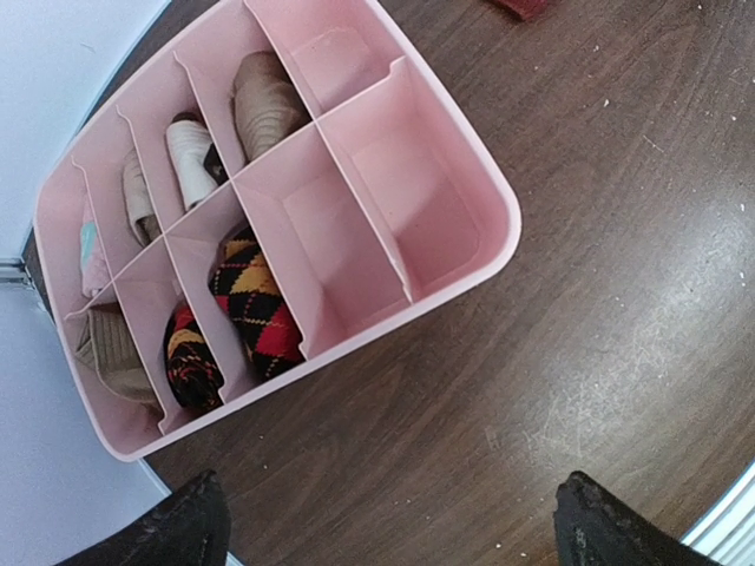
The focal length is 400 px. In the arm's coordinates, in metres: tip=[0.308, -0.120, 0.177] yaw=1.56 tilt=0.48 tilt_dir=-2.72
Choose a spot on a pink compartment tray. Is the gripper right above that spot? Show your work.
Pink compartment tray: pixel (407, 195)
Spot straight below the gripper: (446, 378)
Offset right in the image ≈ -0.025 m
Offset up in the image ≈ 0.121 m
Image right, in the arm's axes = (cos(yaw), sin(yaw)) = (cos(1.56), sin(1.56)) = (0.011, 1.000)
Image up, in the arm's axes = (-sin(yaw), cos(yaw)) = (-1.000, 0.011)
Move = offset right * image right + offset up * image up = -0.025 * (0.011, 1.000) + 0.121 * (-1.000, 0.011) = (-0.121, -0.024) m
Goal = tip + move = (0.308, -0.120) + (-0.121, -0.024) = (0.187, -0.144) m
Length of the move = sqrt((-0.121)^2 + (-0.024)^2) = 0.123 m
Lined up (within 0.02 m)? 0.123 >= 0.02, so no
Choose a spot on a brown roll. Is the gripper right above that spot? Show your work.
Brown roll: pixel (266, 105)
Spot straight below the gripper: (446, 378)
Offset right in the image ≈ -0.108 m
Offset up in the image ≈ 0.176 m
Image right, in the arm's axes = (cos(yaw), sin(yaw)) = (cos(1.56), sin(1.56)) = (0.011, 1.000)
Image up, in the arm's axes = (-sin(yaw), cos(yaw)) = (-1.000, 0.011)
Move = offset right * image right + offset up * image up = -0.108 * (0.011, 1.000) + 0.176 * (-1.000, 0.011) = (-0.177, -0.106) m
Goal = tip + move = (0.308, -0.120) + (-0.177, -0.106) = (0.131, -0.226) m
Length of the move = sqrt((-0.177)^2 + (-0.106)^2) = 0.206 m
Lined up (within 0.02 m)? 0.206 >= 0.02, so no
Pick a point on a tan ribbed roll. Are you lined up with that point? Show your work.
Tan ribbed roll: pixel (107, 355)
Spot straight below the gripper: (446, 378)
Offset right in the image ≈ -0.217 m
Offset up in the image ≈ 0.013 m
Image right, in the arm's axes = (cos(yaw), sin(yaw)) = (cos(1.56), sin(1.56)) = (0.011, 1.000)
Image up, in the arm's axes = (-sin(yaw), cos(yaw)) = (-1.000, 0.011)
Move = offset right * image right + offset up * image up = -0.217 * (0.011, 1.000) + 0.013 * (-1.000, 0.011) = (-0.015, -0.217) m
Goal = tip + move = (0.308, -0.120) + (-0.015, -0.217) = (0.293, -0.337) m
Length of the move = sqrt((-0.015)^2 + (-0.217)^2) = 0.218 m
Lined up (within 0.02 m)? 0.218 >= 0.02, so no
